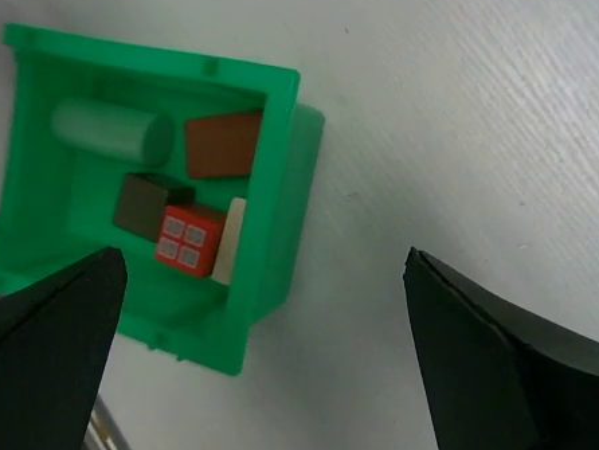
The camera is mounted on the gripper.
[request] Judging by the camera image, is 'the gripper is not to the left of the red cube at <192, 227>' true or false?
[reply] true
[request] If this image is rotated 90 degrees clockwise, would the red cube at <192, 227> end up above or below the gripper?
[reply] above
